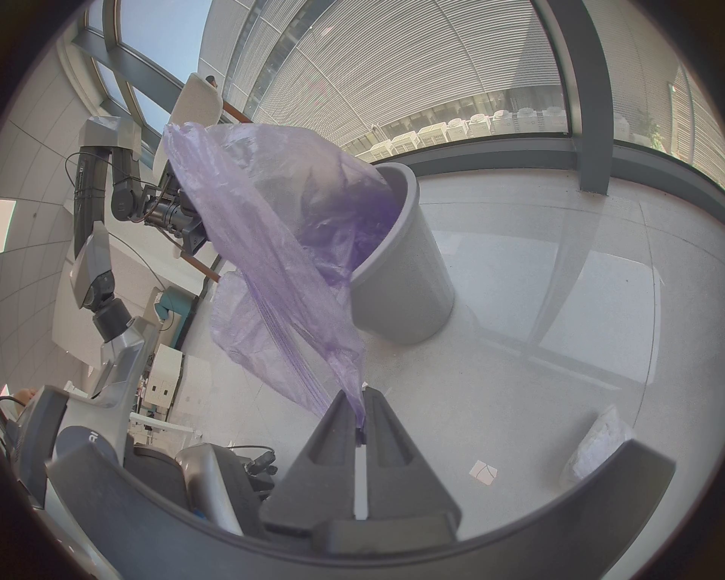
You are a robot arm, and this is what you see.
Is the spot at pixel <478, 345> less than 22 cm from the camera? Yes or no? No
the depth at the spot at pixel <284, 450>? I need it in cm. It's roughly 40.4 cm from the lens.
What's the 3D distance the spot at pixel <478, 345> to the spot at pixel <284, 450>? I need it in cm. 52.3 cm or so.
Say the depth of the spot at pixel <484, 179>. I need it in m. Somewhere near 0.410 m.
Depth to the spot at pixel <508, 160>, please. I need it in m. I'd estimate 0.360 m.
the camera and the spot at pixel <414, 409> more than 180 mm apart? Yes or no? Yes
